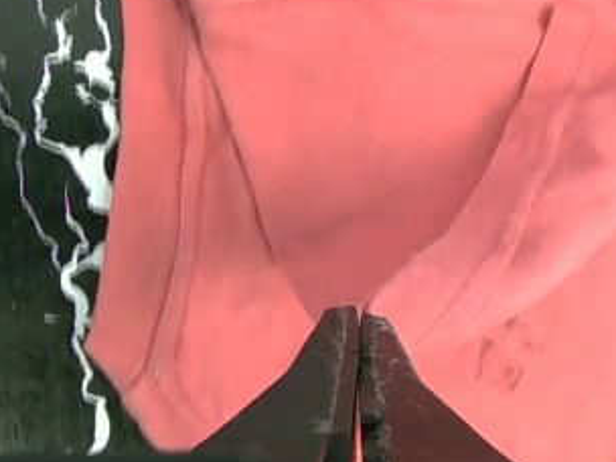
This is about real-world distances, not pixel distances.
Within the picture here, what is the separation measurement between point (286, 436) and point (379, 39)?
7.75 inches

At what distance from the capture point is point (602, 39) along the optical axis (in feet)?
0.925

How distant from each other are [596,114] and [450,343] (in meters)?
0.096

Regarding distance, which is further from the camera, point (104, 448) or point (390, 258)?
point (390, 258)

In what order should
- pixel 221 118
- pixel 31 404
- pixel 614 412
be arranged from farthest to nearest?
pixel 614 412 > pixel 221 118 > pixel 31 404

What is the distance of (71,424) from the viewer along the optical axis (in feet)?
0.758

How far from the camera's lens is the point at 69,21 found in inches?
9.50

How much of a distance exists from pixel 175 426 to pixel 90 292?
0.152 ft

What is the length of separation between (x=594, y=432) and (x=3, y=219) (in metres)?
0.208

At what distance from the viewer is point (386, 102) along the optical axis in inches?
10.35

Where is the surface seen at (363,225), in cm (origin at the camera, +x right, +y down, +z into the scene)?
(1.8, -0.2, 25.7)

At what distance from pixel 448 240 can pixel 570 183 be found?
0.048 meters

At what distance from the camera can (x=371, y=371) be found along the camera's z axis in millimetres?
114

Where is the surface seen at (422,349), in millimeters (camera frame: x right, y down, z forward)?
(37, 39, 255)

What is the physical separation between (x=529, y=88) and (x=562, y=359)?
0.097 metres

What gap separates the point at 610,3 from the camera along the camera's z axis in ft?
0.943

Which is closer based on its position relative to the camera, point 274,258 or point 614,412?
point 274,258

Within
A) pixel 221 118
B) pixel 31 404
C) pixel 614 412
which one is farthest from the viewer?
pixel 614 412

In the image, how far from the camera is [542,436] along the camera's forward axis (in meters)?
0.269

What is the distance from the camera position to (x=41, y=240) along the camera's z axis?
0.766ft

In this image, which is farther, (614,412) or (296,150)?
(614,412)

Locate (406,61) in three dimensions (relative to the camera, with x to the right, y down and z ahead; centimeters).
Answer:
(3.3, -5.7, 26.6)

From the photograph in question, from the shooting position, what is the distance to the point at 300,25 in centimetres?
25.7
